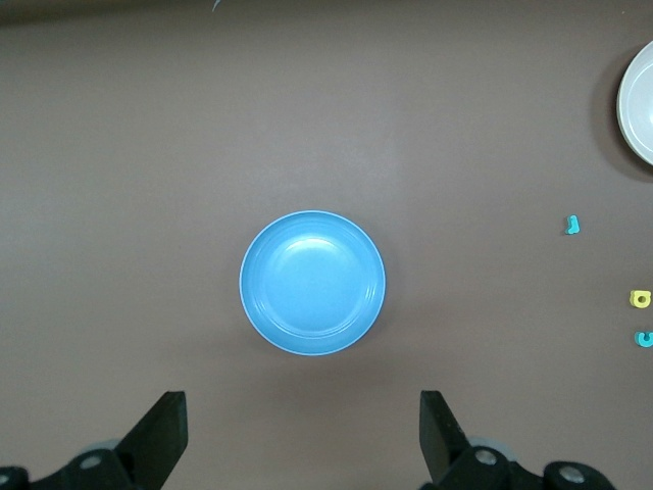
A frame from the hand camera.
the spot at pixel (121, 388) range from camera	0.563 metres
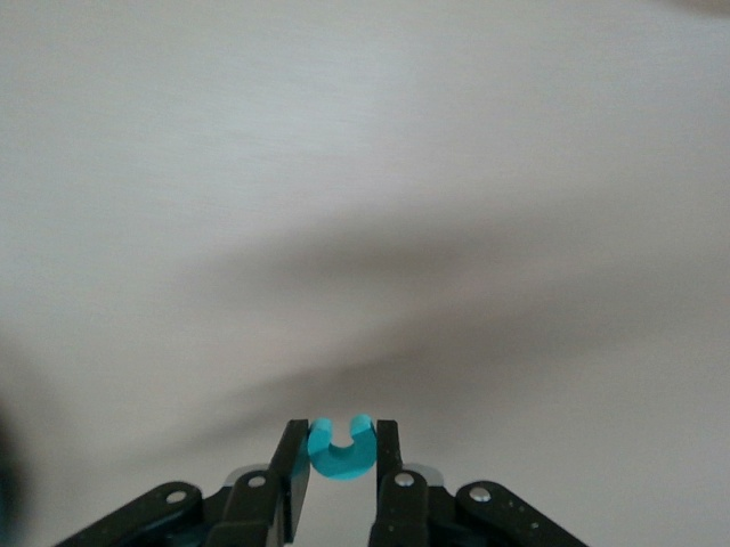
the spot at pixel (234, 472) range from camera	0.220 metres
